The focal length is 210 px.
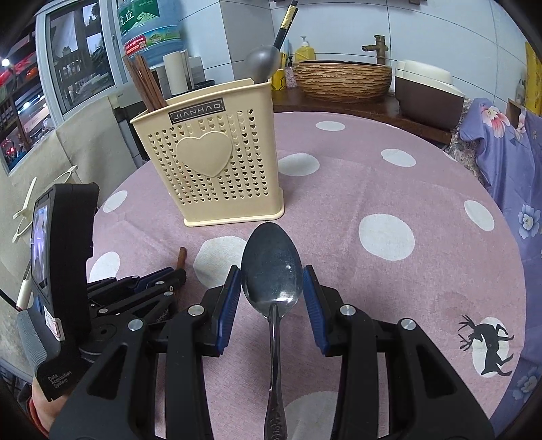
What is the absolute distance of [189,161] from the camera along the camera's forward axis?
0.631 ft

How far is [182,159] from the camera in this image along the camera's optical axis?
19.0cm

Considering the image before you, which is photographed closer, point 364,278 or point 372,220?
point 364,278

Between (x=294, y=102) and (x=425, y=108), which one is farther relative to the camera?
(x=294, y=102)

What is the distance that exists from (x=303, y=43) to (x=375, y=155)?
844mm

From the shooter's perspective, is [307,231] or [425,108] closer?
[307,231]

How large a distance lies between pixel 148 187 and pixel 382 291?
1.382 ft

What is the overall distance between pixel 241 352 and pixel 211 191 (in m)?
0.17

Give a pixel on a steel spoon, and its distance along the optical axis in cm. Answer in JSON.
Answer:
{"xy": [272, 267], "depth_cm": 11.7}

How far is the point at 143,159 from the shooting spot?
2.935 ft

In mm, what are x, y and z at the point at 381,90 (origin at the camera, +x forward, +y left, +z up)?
(534, -372, 435)

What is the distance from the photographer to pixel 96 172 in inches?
27.53

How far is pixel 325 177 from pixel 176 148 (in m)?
0.21

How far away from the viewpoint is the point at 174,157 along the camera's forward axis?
7.43 inches

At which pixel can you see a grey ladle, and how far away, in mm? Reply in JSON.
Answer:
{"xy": [264, 62], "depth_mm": 152}

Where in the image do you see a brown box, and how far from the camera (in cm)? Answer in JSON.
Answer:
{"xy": [427, 97], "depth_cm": 36.9}

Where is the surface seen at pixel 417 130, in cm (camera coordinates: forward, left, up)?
(46.2, -42.9, 25.8)

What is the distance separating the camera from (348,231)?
0.22 m

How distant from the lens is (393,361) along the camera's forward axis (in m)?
0.06

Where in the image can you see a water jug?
(148, 30)

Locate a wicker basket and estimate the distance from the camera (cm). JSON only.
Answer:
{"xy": [341, 79], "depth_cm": 51.0}

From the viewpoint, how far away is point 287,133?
0.43m
